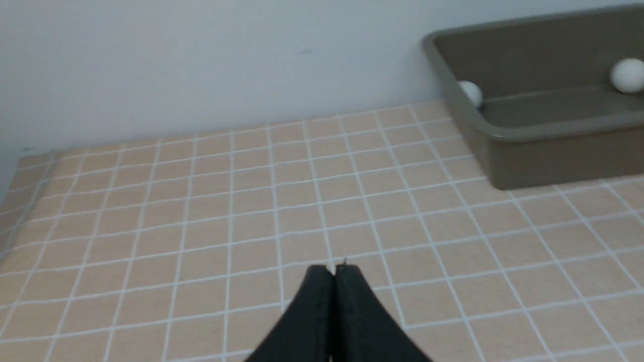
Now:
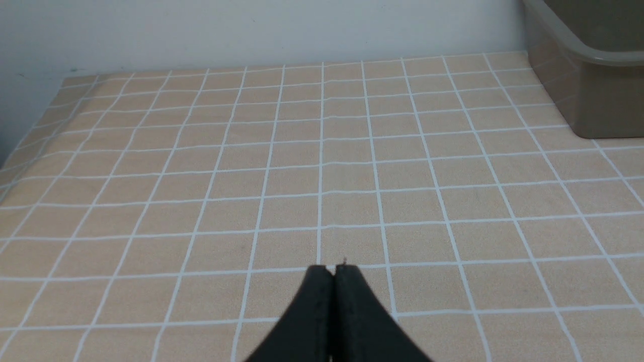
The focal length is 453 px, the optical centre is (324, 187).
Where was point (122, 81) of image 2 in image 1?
[77, 158]
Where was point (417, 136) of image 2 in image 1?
[360, 197]
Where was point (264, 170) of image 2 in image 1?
[226, 246]
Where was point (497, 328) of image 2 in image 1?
out of view
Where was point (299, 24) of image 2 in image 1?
[244, 92]
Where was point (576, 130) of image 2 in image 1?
[493, 183]
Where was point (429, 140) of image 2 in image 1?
[370, 201]
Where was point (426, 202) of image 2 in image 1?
[371, 266]
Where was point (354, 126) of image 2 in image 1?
[304, 191]
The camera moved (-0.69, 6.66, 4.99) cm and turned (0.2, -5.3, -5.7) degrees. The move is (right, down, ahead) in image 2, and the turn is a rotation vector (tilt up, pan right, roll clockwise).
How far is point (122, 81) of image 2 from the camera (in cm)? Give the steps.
Match in image 1: (77, 158)
Lens distortion: small
Without the rotation = (77, 158) rotated by (-0.2, 5.3, 5.7) degrees = (133, 140)
Shift in y = 140 - 81 = 59 px
Pixels from centre = 140 - 187 = -47 px
Depth = (focal length × move down - pixels from centre × move ahead) / shift = (453 × 6.66 - (-47) × 4.99) / 59 = (3016.98 - (-234.53)) / 59 = 3251.51 / 59 = 55.1 cm
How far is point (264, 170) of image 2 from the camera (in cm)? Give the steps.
Match in image 1: (226, 246)
Lens distortion: small
Without the rotation = (226, 246) rotated by (-0.2, 5.3, 5.7) degrees = (264, 239)
Shift in y = 239 - 170 = 69 px
Pixels from centre = 239 - 187 = 52 px
Depth = (focal length × move down - pixels from centre × move ahead) / shift = (453 × 6.66 - 52 × 4.99) / 69 = (3016.98 - 259.48) / 69 = 2757.5 / 69 = 40.0 cm
